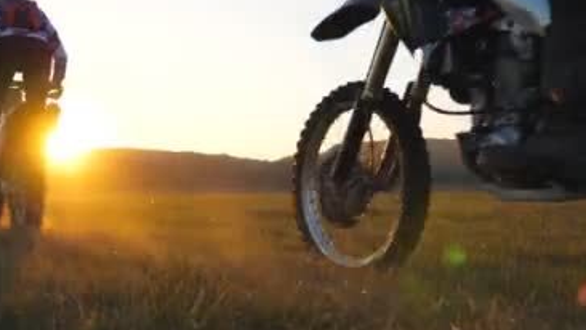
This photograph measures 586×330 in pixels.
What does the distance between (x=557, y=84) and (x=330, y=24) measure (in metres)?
2.21

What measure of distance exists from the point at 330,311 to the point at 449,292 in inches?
35.4

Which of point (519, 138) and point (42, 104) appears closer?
point (519, 138)

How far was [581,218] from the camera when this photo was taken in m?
10.6

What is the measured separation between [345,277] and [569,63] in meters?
1.64

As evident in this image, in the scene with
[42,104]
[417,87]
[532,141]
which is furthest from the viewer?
[42,104]

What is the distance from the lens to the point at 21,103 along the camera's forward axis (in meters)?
8.06

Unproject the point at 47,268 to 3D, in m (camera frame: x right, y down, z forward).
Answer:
(-1.25, 0.52, 4.25)

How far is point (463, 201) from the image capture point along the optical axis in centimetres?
2066

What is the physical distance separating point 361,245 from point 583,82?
8.67 ft

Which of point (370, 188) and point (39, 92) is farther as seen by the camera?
point (39, 92)

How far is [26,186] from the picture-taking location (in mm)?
8122

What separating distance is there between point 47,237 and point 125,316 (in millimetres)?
4524

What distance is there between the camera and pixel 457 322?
2781 millimetres

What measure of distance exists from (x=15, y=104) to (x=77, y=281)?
4956 mm

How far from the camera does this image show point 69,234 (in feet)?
24.8

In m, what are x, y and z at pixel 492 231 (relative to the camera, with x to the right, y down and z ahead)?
(1.95, 0.65, 8.34)

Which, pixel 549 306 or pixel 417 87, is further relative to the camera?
pixel 417 87

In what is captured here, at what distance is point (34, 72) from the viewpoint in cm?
820

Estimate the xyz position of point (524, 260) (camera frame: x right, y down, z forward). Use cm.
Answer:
(146, 60, 536)

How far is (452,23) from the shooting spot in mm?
4081

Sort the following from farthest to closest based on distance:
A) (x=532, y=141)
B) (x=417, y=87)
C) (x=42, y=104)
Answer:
1. (x=42, y=104)
2. (x=417, y=87)
3. (x=532, y=141)

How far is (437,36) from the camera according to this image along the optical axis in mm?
4127
